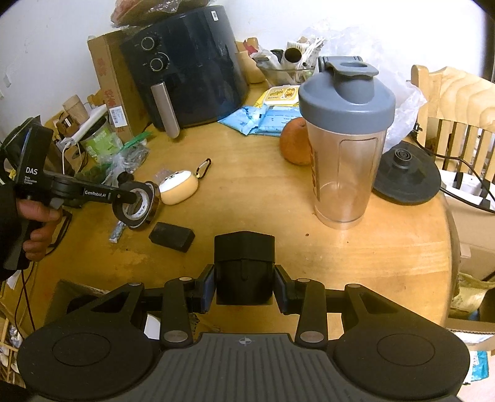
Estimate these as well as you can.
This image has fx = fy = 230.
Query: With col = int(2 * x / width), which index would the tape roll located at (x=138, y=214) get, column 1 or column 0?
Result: column 0
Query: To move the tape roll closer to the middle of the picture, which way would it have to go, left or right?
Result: right
